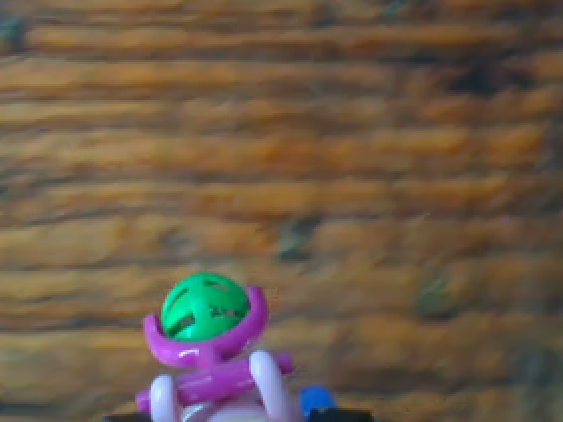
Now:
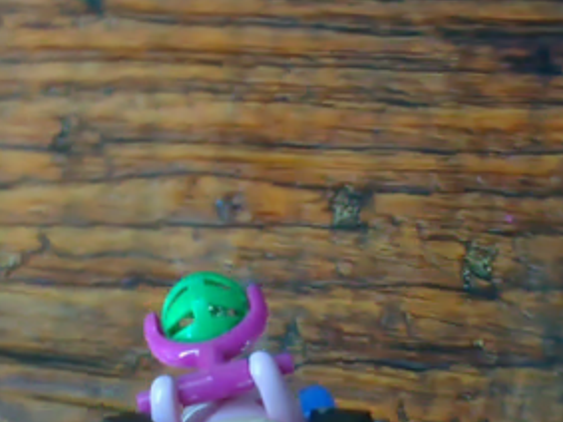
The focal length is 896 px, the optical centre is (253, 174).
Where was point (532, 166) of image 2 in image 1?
[477, 186]
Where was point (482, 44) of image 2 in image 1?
[416, 67]
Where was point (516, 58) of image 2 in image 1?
[452, 79]
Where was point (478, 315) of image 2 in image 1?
[434, 339]
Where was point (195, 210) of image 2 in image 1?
[137, 247]
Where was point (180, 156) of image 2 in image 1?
[117, 194]
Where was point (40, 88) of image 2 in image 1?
out of view
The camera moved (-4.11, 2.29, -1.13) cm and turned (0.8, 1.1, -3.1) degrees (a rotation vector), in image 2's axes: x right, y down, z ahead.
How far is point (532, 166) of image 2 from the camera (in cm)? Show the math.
Same point in image 1: (477, 186)
Lens distortion: small
With the camera's turn undone = (477, 186) rotated by (-0.8, -1.1, 3.1) degrees = (458, 210)
Disparity in x = 458 - 532 = -74 px
Pixels from centre = 458 - 253 = 205 px
Depth = (focal length * move right - pixels from centre * move ahead) / disparity = (896 * (-4.11) - 205 * (-1.13)) / (-74) = (-3682.56 - (-231.65)) / (-74) = -3450.91 / (-74) = 46.6 cm
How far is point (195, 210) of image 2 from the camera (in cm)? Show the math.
Same point in image 1: (137, 247)
Lens distortion: small
With the camera's turn undone = (137, 247) rotated by (-0.8, -1.1, 3.1) degrees = (115, 253)
Disparity in x = 115 - 195 = -80 px
Pixels from centre = 115 - 253 = -138 px
Depth = (focal length * move right - pixels from centre * move ahead) / disparity = (896 * (-4.11) - (-138) * (-1.13)) / (-80) = (-3682.56 - 155.94) / (-80) = -3838.5 / (-80) = 48.0 cm
